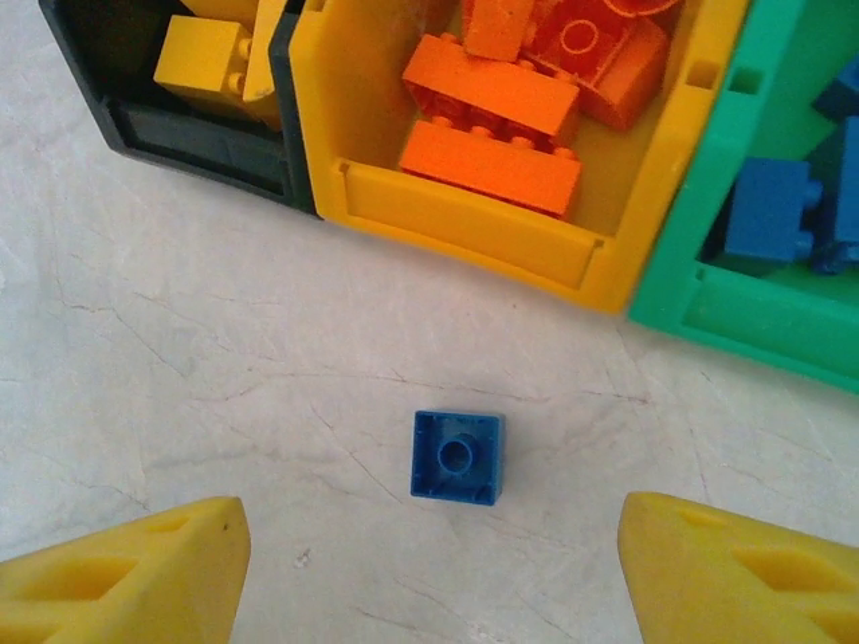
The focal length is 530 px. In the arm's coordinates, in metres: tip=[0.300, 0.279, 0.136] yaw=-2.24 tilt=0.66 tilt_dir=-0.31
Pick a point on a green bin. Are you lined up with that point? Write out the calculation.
Green bin: at (752, 315)
Going straight down, the gripper lands at: (509, 459)
Gap right in the picture ~ 0.076 m
Gap up in the picture ~ 0.045 m
Picture right, in the arm's axes = (cos(yaw), sin(yaw)) = (cos(-2.24), sin(-2.24)) = (-0.620, -0.784)
Picture up, in the arm's axes = (-sin(yaw), cos(yaw)) = (0.784, -0.620)
Move = gap right * picture right + gap up * picture up = 0.076 * (-0.620, -0.784) + 0.045 * (0.784, -0.620) = (-0.012, -0.087) m
New position = tip + move = (0.300, 0.279) + (-0.012, -0.087) = (0.288, 0.192) m
Length of the move = sqrt((-0.012)**2 + (-0.087)**2) = 0.088 m
Lined up (within 0.02 m)? 0.088 >= 0.02, so no
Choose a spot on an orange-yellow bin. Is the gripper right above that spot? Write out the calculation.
Orange-yellow bin: at (470, 228)
Going straight down, the gripper lands at: (509, 459)
Gap right in the picture ~ -0.006 m
Gap up in the picture ~ 0.080 m
Picture right, in the arm's axes = (cos(yaw), sin(yaw)) = (cos(-2.24), sin(-2.24)) = (-0.620, -0.784)
Picture up, in the arm's axes = (-sin(yaw), cos(yaw)) = (0.784, -0.620)
Move = gap right * picture right + gap up * picture up = -0.006 * (-0.620, -0.784) + 0.080 * (0.784, -0.620) = (0.066, -0.045) m
New position = tip + move = (0.300, 0.279) + (0.066, -0.045) = (0.366, 0.234) m
Length of the move = sqrt(0.066**2 + (-0.045)**2) = 0.080 m
Lined up (within 0.02 m)? 0.080 >= 0.02, so no
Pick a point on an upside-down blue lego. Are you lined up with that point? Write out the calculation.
Upside-down blue lego: at (457, 458)
Going straight down, the gripper lands at: (509, 459)
Gap right in the picture ~ -0.018 m
Gap up in the picture ~ 0.001 m
Picture right, in the arm's axes = (cos(yaw), sin(yaw)) = (cos(-2.24), sin(-2.24)) = (-0.620, -0.784)
Picture up, in the arm's axes = (-sin(yaw), cos(yaw)) = (0.784, -0.620)
Move = gap right * picture right + gap up * picture up = -0.018 * (-0.620, -0.784) + 0.001 * (0.784, -0.620) = (0.012, 0.013) m
New position = tip + move = (0.300, 0.279) + (0.012, 0.013) = (0.312, 0.292) m
Length of the move = sqrt(0.012**2 + 0.013**2) = 0.018 m
Lined up (within 0.02 m)? 0.018 < 0.02, so yes
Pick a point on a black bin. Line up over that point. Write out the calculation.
Black bin: at (203, 134)
Going straight down, the gripper lands at: (509, 459)
Gap right in the picture ~ -0.115 m
Gap up in the picture ~ 0.131 m
Picture right, in the arm's axes = (cos(yaw), sin(yaw)) = (cos(-2.24), sin(-2.24)) = (-0.620, -0.784)
Picture up, in the arm's axes = (-sin(yaw), cos(yaw)) = (0.784, -0.620)
Move = gap right * picture right + gap up * picture up = -0.115 * (-0.620, -0.784) + 0.131 * (0.784, -0.620) = (0.174, 0.009) m
New position = tip + move = (0.300, 0.279) + (0.174, 0.009) = (0.474, 0.288) m
Length of the move = sqrt(0.174**2 + 0.009**2) = 0.174 m
Already lined up (within 0.02 m)? 0.174 >= 0.02, so no
